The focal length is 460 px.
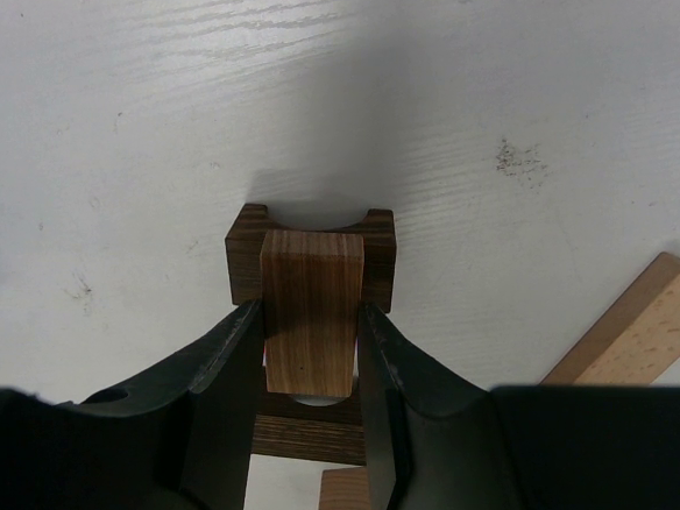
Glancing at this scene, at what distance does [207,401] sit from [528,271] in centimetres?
15.2

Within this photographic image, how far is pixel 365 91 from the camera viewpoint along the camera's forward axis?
0.159 m

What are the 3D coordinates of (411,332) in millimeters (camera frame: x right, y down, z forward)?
(33, 36, 211)

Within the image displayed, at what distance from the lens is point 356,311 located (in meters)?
0.141

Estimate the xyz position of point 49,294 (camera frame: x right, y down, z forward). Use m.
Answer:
(-0.138, 0.018, 0.211)

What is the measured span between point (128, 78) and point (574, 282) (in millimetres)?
192

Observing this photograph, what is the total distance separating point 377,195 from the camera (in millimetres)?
178

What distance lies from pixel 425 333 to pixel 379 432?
127 millimetres

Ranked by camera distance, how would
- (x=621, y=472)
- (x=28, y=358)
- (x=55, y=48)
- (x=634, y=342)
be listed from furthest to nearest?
(x=28, y=358)
(x=634, y=342)
(x=55, y=48)
(x=621, y=472)

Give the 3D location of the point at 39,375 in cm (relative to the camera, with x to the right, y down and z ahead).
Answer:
(-16.3, 6.5, 23.9)

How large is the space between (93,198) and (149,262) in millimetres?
35

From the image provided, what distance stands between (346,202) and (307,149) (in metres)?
0.025

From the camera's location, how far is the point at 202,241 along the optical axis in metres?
0.192

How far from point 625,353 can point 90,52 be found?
0.783 ft

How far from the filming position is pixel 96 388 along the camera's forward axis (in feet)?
0.794

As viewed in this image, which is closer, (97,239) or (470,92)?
(470,92)

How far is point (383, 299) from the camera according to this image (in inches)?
6.54

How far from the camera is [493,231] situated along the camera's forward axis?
0.183 meters

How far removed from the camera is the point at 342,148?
0.555 ft

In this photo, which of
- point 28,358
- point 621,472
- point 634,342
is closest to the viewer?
point 621,472

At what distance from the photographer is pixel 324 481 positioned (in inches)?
10.20

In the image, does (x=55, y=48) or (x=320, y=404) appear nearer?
(x=55, y=48)

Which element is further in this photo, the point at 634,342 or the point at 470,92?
the point at 634,342
